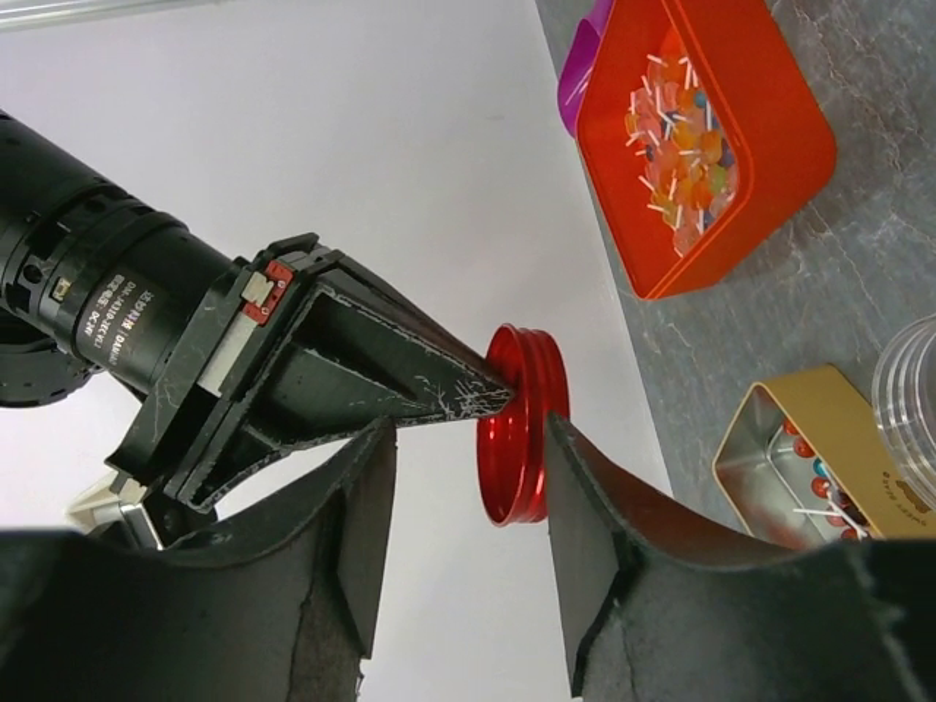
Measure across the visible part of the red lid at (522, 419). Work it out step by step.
Physical size ≈ 5.7 cm
Edge pixels: (509, 522), (535, 331)
Apparent size = √((535 - 509)² + (522 - 331)²) = 193 px
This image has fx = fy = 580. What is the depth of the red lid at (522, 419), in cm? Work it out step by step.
Distance = focal length · physical size / apparent size = 580 · 5.7 / 193 = 17.1 cm
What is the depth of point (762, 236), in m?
0.385
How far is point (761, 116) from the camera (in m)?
0.315
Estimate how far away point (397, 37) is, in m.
0.691
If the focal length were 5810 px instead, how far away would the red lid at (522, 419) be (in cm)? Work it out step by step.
Distance = focal length · physical size / apparent size = 5810 · 5.7 / 193 = 171.6 cm
